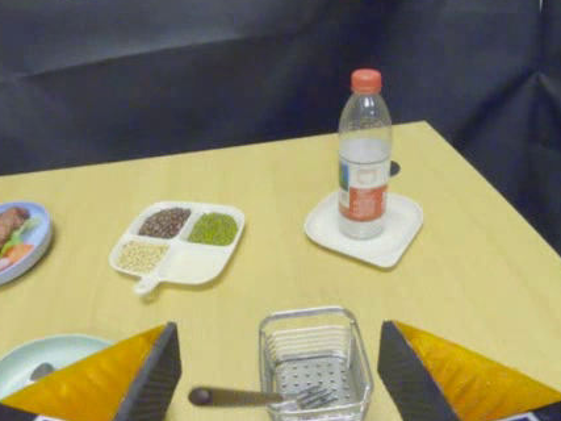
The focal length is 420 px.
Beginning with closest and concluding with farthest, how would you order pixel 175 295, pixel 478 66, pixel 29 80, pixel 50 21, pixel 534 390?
pixel 534 390
pixel 175 295
pixel 50 21
pixel 29 80
pixel 478 66

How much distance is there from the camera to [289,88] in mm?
873

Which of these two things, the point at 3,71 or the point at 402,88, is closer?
the point at 3,71

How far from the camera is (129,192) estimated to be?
661mm

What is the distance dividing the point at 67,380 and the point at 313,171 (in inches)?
23.97

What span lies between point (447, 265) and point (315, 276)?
153 mm

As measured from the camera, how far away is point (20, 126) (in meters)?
0.798

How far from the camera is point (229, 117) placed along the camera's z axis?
0.893 meters

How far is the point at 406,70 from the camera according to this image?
0.874 meters

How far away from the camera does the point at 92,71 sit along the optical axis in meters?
0.774

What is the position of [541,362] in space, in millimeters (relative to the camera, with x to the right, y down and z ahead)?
(243, 178, 321)

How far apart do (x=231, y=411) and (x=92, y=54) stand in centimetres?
78.0

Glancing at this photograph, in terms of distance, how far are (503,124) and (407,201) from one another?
568 millimetres

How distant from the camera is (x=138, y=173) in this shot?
2.334 ft

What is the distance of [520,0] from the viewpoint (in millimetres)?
723

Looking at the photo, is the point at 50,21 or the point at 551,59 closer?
the point at 50,21

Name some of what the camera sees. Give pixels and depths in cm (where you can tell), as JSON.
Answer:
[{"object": "fork", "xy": [260, 396]}, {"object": "water bottle", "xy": [364, 154]}, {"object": "pale green plate", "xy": [34, 361], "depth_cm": 36.1}, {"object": "white coaster", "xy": [364, 230], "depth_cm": 50.6}, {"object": "wire cutlery holder", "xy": [314, 371]}]

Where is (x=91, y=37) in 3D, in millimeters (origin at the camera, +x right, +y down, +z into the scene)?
(-391, -388, 730)
